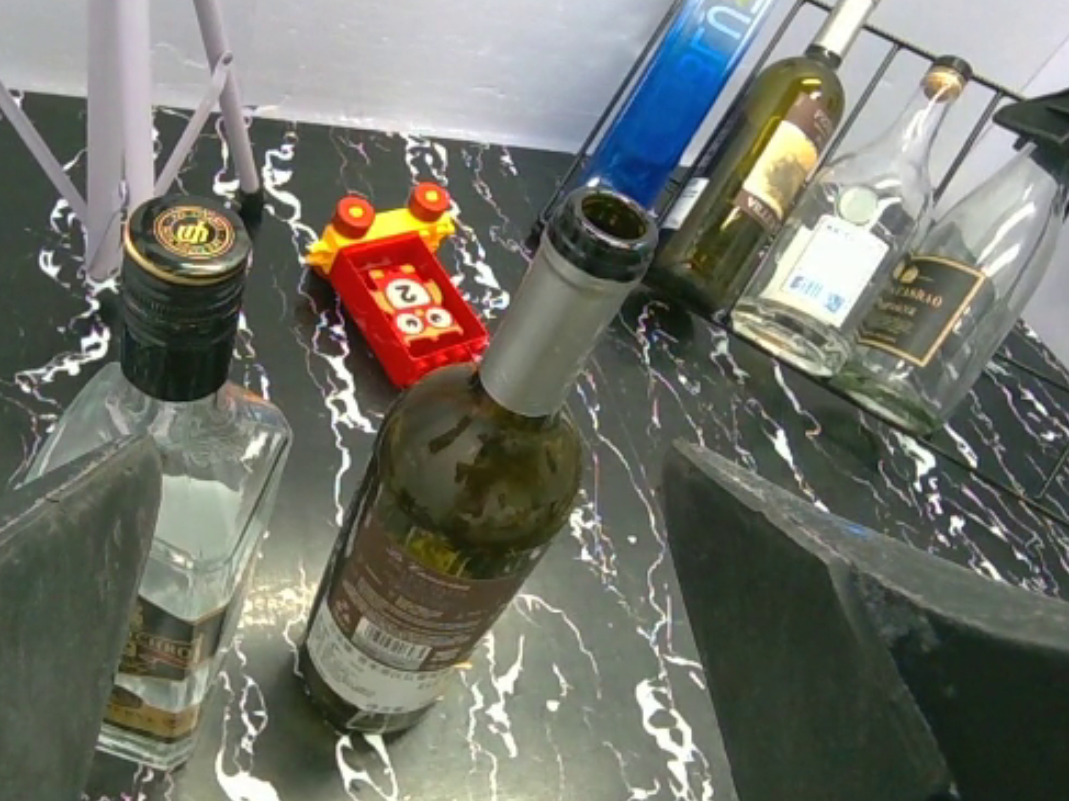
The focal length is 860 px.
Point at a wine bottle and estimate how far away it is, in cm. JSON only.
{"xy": [854, 222], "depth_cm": 61.8}
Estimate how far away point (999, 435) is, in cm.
70.4
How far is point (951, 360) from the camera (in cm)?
60.2
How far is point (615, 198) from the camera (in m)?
0.236
